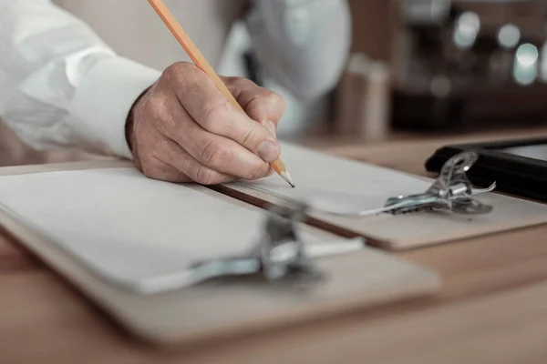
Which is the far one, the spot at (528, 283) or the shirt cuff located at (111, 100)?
the shirt cuff located at (111, 100)
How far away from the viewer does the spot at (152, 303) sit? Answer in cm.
roughly 50.7 centimeters
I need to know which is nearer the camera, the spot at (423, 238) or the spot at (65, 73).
the spot at (423, 238)
